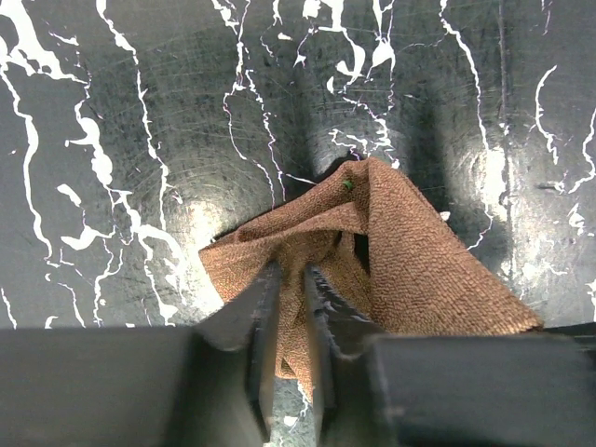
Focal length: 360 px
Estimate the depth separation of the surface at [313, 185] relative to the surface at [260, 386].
8.5 cm
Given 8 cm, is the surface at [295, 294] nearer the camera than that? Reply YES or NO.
NO
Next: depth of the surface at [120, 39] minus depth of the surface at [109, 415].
11.7 cm
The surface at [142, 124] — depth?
15.3 cm
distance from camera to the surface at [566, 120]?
15.3 cm
